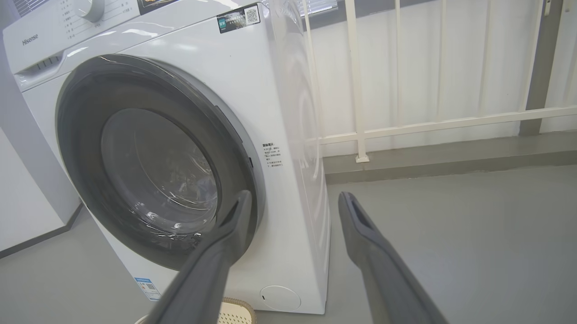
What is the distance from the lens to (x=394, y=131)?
1229 millimetres

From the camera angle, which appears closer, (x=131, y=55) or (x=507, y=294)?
(x=131, y=55)

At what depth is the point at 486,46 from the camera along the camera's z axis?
0.999m

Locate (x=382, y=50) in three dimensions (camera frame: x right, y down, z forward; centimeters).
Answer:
(49.5, -67.6, 113.5)

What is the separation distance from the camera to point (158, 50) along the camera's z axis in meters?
0.360

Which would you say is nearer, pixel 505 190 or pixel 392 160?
pixel 505 190

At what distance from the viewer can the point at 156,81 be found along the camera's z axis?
0.338 metres

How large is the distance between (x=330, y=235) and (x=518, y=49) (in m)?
1.261

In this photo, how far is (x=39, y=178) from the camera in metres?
1.365

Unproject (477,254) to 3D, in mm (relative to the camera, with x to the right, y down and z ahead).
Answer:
(593, 235, 669)

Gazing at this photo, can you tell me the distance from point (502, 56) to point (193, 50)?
1418 mm

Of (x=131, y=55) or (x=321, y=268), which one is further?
(x=321, y=268)

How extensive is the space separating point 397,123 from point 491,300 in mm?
964

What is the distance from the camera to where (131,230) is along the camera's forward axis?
548mm

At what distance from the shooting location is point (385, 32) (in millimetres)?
1100

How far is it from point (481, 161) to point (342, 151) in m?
0.706

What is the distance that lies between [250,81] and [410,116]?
1.172 m

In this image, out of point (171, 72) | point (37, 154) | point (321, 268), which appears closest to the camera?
point (171, 72)

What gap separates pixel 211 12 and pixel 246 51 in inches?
2.88

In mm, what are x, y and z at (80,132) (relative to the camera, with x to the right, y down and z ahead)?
(-431, -99, 448)

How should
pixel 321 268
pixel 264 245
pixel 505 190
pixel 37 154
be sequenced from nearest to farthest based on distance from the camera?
1. pixel 264 245
2. pixel 321 268
3. pixel 505 190
4. pixel 37 154

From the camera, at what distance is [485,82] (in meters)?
1.056

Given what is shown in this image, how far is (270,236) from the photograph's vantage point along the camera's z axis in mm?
491
